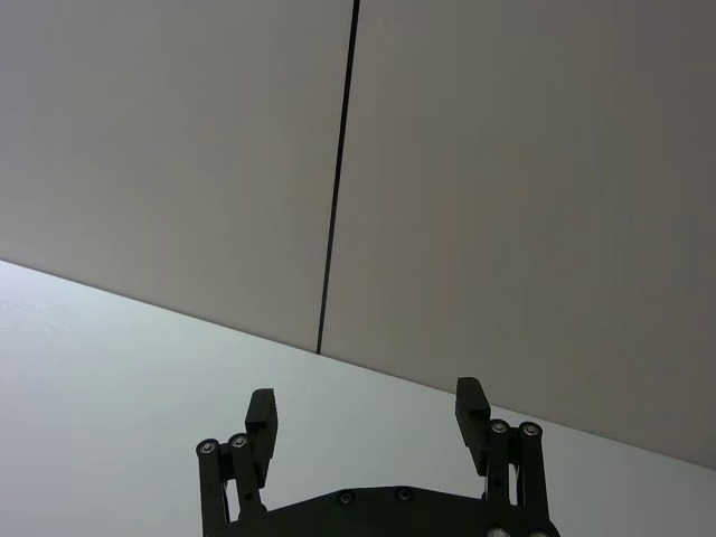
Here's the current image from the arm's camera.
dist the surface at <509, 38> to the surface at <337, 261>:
22.6 cm
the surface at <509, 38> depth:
28.5 cm
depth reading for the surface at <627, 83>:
28.0 cm
